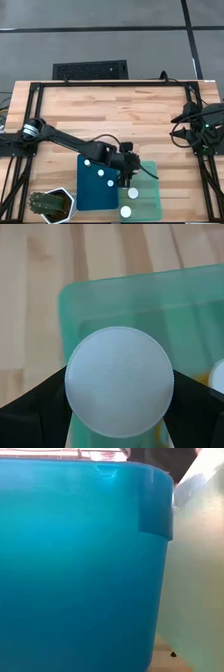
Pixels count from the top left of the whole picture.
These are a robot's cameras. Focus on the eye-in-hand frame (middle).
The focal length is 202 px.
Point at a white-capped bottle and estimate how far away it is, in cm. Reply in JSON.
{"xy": [119, 380], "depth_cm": 8.2}
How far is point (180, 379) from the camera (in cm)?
8.2
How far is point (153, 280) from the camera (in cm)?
27.0
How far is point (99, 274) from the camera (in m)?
0.278
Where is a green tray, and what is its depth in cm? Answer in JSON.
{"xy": [155, 299], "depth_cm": 25.9}
